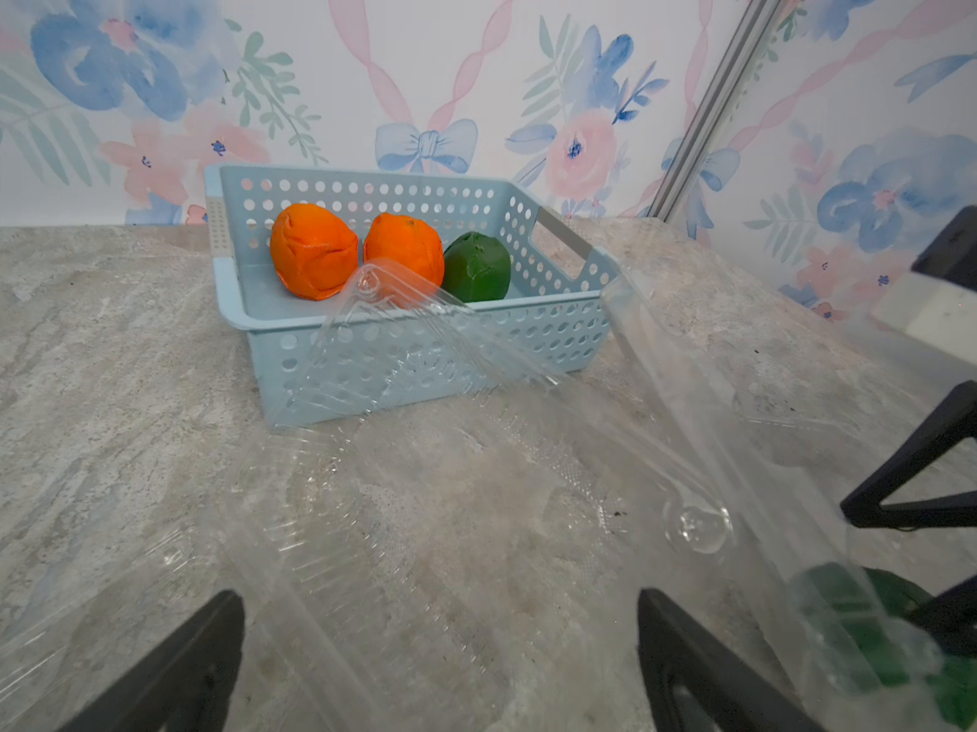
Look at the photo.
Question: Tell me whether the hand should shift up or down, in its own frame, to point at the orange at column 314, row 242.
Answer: To aim directly at the orange at column 314, row 242, the end effector must shift, in its own frame, up.

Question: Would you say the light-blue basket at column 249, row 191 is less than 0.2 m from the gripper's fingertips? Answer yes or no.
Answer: No

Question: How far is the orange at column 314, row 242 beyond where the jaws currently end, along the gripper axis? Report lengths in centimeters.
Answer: 27.0 cm ahead.

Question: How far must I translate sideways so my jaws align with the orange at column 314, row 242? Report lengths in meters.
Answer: Roughly 0.102 m to the left.

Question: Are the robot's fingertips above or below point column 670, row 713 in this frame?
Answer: The robot's fingertips appear above point column 670, row 713 in the frame.

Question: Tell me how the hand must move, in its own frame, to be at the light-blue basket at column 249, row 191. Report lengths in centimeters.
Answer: It's 16.2 cm to the left, 5.8 cm up and 30.8 cm forward in the gripper's frame.

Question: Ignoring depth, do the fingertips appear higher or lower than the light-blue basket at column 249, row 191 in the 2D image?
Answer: In the 2D image, the fingertips appear lower than the light-blue basket at column 249, row 191.

